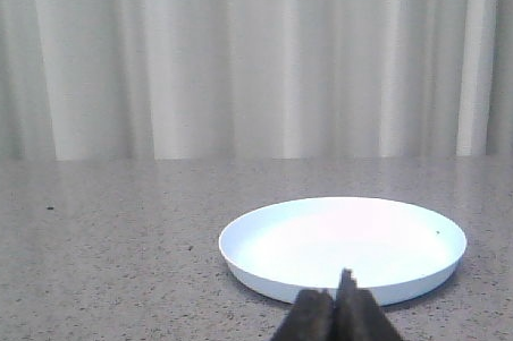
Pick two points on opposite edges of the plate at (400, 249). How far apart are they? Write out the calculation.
Actual span: about 17.7 cm
Edges: (219, 247), (463, 253)
Apparent span = sqrt((463 - 219)^2 + (253 - 247)^2) = 244 px
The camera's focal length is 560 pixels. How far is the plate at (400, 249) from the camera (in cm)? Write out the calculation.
Depth = focal length * actual span / apparent span = 560 * 17.7 / 244 = 40.6 cm
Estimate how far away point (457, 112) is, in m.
0.765
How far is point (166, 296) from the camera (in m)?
0.375
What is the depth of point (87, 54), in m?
0.721
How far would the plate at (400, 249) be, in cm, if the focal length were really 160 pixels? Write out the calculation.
Depth = focal length * actual span / apparent span = 160 * 17.7 / 244 = 11.6 cm
